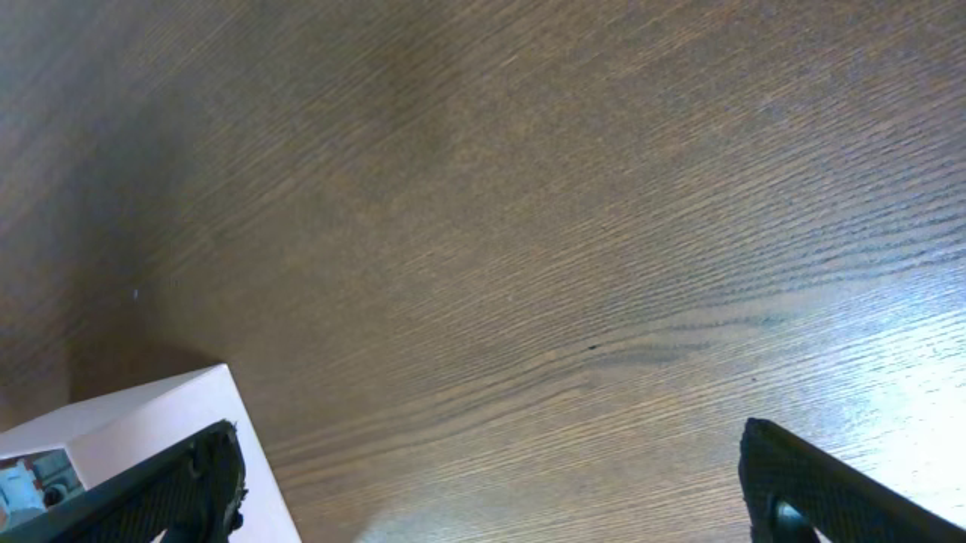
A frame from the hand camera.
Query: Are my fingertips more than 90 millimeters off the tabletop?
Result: yes
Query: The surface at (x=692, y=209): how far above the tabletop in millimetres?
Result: 0 millimeters
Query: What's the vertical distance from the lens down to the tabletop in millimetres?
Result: 248 millimeters
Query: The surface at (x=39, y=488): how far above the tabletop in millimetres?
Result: 63 millimeters
